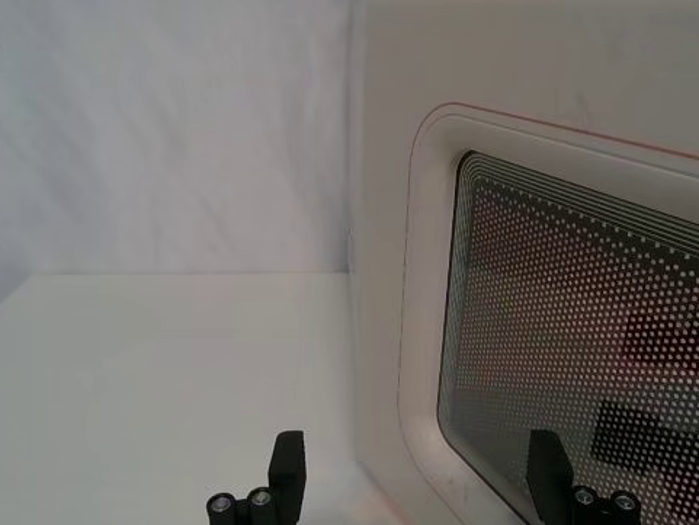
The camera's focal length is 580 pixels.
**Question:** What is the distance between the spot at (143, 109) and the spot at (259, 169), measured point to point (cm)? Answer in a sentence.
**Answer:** The distance of the spot at (143, 109) from the spot at (259, 169) is about 11.1 centimetres.

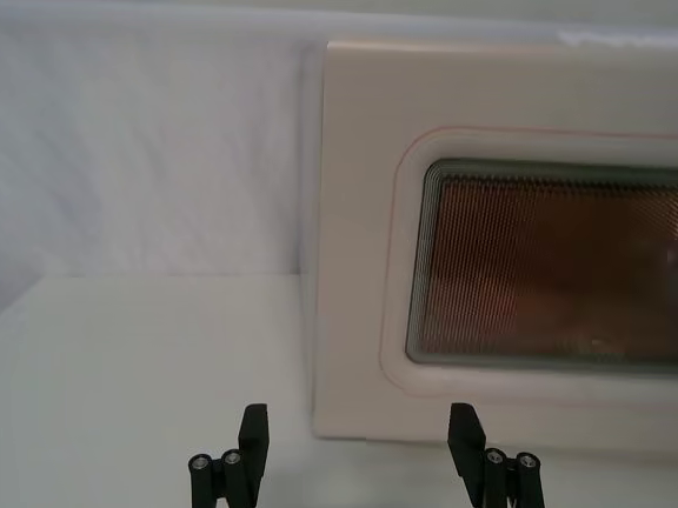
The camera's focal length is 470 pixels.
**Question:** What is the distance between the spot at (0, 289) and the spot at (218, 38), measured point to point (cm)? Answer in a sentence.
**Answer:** The distance of the spot at (0, 289) from the spot at (218, 38) is about 38.6 centimetres.

